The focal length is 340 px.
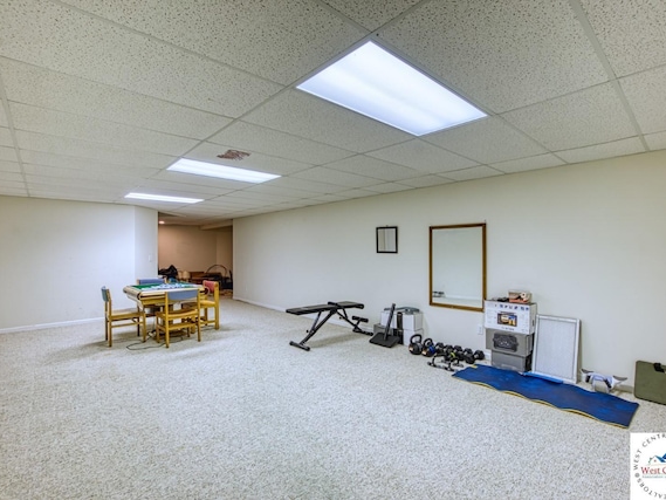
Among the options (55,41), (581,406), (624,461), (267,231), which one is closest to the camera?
(55,41)

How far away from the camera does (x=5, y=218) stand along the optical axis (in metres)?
5.47

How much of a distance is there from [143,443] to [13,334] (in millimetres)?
4844

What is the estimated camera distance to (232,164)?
11.7 feet

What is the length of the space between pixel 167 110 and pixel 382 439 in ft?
8.85

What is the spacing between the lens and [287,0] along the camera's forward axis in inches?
48.6

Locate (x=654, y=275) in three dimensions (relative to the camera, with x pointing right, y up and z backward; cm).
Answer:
(300, -24, -320)

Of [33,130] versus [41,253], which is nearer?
[33,130]

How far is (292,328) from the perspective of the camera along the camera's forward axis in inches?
234

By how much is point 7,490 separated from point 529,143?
433 cm

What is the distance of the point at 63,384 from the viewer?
11.0ft

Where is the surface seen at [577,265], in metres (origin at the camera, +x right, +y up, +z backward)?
(2.60, -0.16, -3.62)

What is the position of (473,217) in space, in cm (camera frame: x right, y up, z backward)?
(182, 42, -440)

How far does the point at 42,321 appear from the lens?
581cm

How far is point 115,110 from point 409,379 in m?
3.47

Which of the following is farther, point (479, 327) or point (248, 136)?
point (479, 327)

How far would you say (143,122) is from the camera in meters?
2.35

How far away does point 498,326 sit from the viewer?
3934 mm

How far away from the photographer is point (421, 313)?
492 cm

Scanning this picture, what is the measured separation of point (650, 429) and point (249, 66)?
12.2 feet

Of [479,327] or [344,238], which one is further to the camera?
[344,238]

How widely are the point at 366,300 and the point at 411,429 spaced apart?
328 centimetres

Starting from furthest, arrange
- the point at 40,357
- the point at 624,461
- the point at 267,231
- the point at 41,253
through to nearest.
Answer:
the point at 267,231
the point at 41,253
the point at 40,357
the point at 624,461
